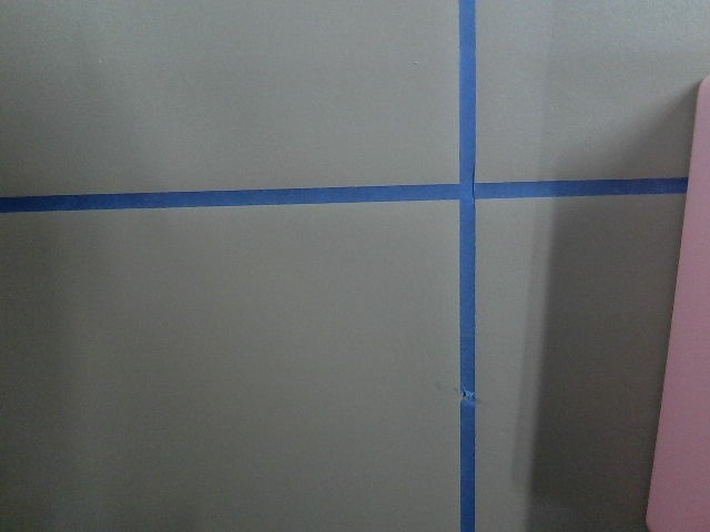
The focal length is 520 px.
camera to the surface at <250, 83> distance pls
a. 322 mm
b. 218 mm
a
Determine whether the surface at <21, 212> is located at a distance greater than 480 mm from the camera.
a. No
b. Yes
a
Please report the distance between the lens and the surface at <245, 50>.
a. 319 mm
b. 1786 mm
c. 567 mm
d. 1006 mm
a
